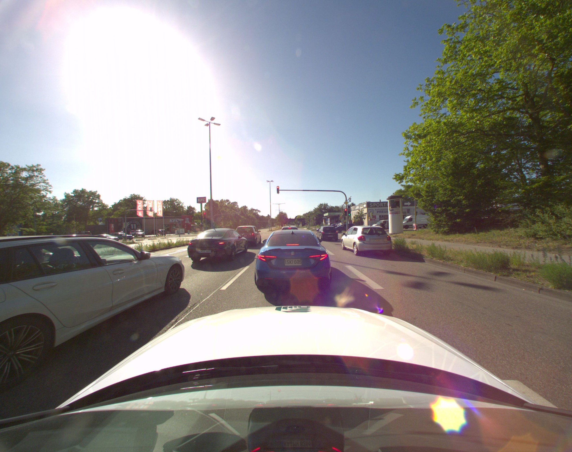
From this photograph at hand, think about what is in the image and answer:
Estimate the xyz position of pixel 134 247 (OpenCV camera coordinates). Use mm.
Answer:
(-2953, 434, 4056)

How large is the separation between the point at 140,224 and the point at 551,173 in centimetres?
8338

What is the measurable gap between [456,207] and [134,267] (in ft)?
56.7

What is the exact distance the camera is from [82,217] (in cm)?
7418

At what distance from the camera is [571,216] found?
8586 mm

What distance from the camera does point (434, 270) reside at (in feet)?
23.2

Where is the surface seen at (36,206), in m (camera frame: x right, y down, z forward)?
(-25.14, -1.80, 21.27)

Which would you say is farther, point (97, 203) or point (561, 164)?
point (97, 203)

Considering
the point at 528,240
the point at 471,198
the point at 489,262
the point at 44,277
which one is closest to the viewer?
the point at 44,277

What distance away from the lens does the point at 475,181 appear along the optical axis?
44.6 ft

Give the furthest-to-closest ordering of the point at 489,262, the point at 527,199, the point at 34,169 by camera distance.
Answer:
the point at 34,169, the point at 527,199, the point at 489,262

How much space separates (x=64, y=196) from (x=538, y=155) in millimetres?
110269

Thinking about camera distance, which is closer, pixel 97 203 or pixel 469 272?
pixel 469 272

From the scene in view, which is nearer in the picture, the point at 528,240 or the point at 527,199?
the point at 528,240

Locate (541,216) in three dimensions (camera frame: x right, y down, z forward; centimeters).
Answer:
(1142, -38, 971)

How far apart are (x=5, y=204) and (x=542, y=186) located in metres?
37.1

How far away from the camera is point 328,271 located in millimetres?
4864

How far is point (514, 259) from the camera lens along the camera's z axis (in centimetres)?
649

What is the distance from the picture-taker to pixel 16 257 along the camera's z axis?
2.32 metres

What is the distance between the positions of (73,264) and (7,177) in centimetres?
2953

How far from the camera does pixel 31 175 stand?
21501mm

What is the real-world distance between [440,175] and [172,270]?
16.7 metres

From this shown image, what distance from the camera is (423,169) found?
14114 millimetres
